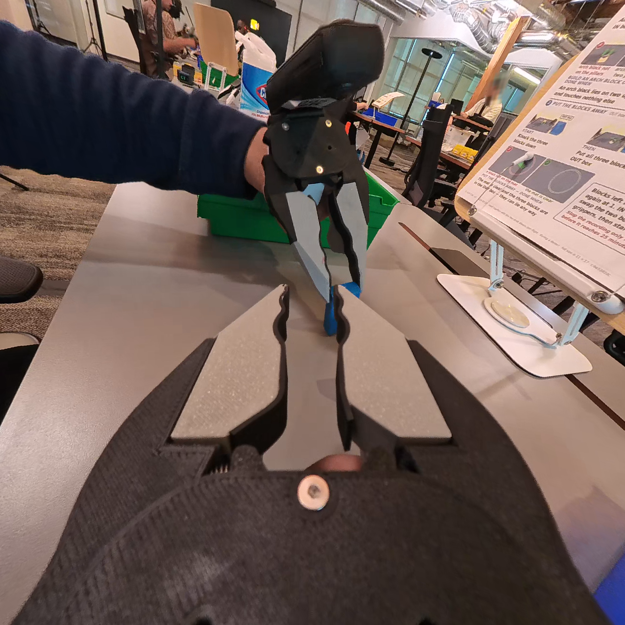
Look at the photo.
- How far does point 96,107 lie from the point of view of this shot? I need it in metres. Leave out the unit.
= 0.237
- Quick check: how far is point 108,231 from point 96,107? I need it in metres. Leave out the unit.
= 0.134
- Compute the depth of point 157,122 in camera coordinates. I need it in metres. Leave out the unit.
= 0.254
- Which is further off, point 70,136 or point 50,453?
= point 70,136
